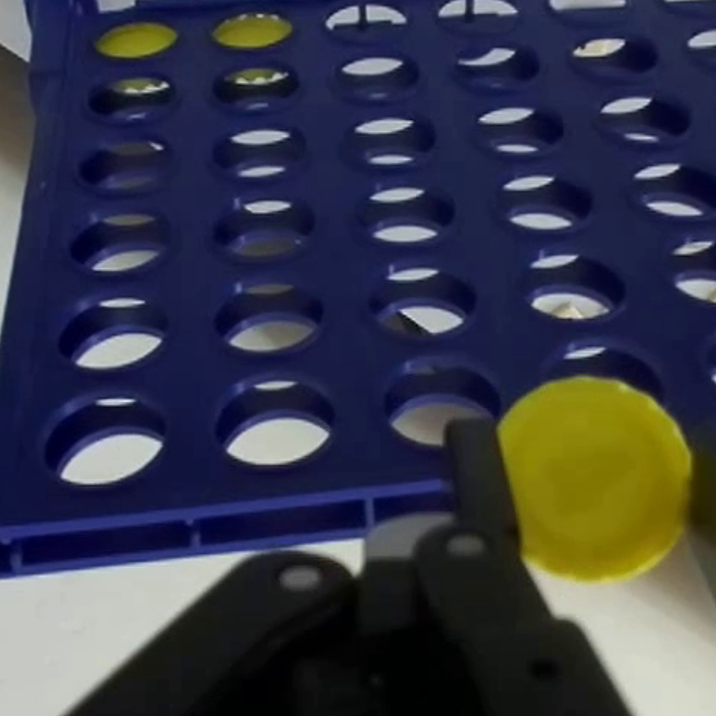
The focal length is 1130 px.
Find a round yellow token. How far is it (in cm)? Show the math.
Position in the image: (592, 481)
Endpoints: (580, 377), (622, 579)
Apparent span = √((622 − 580)² + (579 − 377)²) = 206 px
Physical span ≈ 3.0 cm
Distance = focal length × physical span / apparent span = 1130 × 3.0 / 206 = 16.5 cm
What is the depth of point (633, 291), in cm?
24.5
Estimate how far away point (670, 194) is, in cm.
28.2
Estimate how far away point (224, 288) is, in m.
0.253
